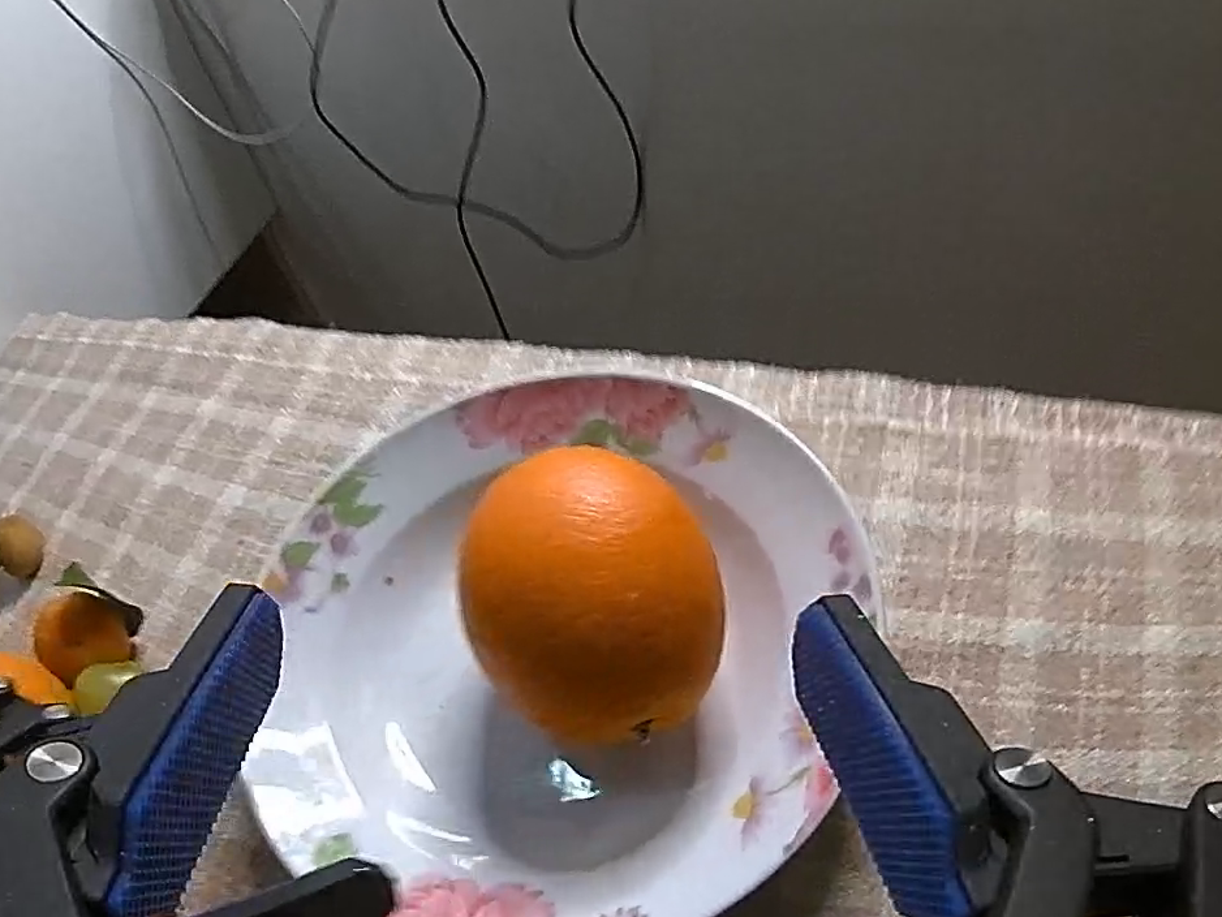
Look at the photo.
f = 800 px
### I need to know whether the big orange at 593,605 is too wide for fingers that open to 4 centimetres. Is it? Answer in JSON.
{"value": true}

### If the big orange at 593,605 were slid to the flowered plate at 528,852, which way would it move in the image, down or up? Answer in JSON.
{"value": "down"}

